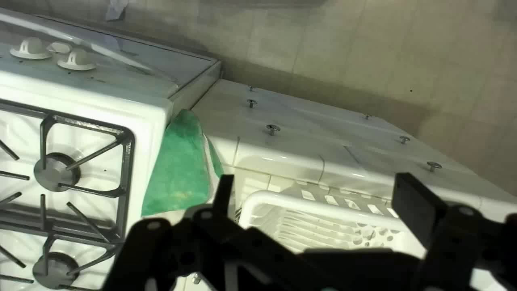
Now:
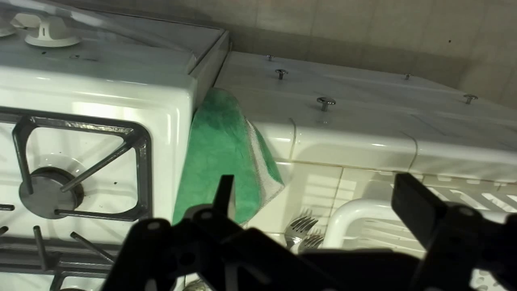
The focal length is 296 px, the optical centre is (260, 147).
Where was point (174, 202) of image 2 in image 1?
[146, 188]
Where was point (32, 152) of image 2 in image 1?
[48, 140]
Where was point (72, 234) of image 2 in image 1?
[68, 203]
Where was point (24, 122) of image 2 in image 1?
[49, 119]
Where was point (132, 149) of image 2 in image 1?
[121, 145]
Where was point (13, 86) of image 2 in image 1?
[45, 93]
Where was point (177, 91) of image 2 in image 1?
[157, 109]
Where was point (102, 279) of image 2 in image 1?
[84, 245]
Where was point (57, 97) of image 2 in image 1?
[74, 104]
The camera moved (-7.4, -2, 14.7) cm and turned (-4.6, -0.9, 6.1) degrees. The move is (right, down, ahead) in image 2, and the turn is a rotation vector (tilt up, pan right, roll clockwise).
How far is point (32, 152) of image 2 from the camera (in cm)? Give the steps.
Same point in image 1: (48, 140)
Lens distortion: small
Without the rotation = (48, 140) rotated by (4.6, 0.9, -6.1) degrees = (54, 139)
Disparity in x = 54 - 32 = 22 px
Pixels from centre = 54 - 260 = -206 px
Depth = (focal length · move right - pixels from centre · move ahead) / disparity = (296 · (-7.4) - (-206) · 14.7) / 22 = (-2190.4 - (-3028.2)) / 22 = 837.8 / 22 = 38.1 cm
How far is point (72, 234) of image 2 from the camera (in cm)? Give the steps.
Same point in image 1: (68, 203)
Lens distortion: small
Without the rotation = (68, 203) rotated by (4.6, 0.9, -6.1) degrees = (83, 198)
Disparity in y = 198 - 234 = -36 px
Pixels from centre = 198 - 147 = 51 px
Depth = (focal length · move down - pixels from centre · move ahead) / disparity = (296 · (-2) - 51 · 14.7) / (-36) = (-592 - 749.7) / (-36) = -1341.7 / (-36) = 37.3 cm
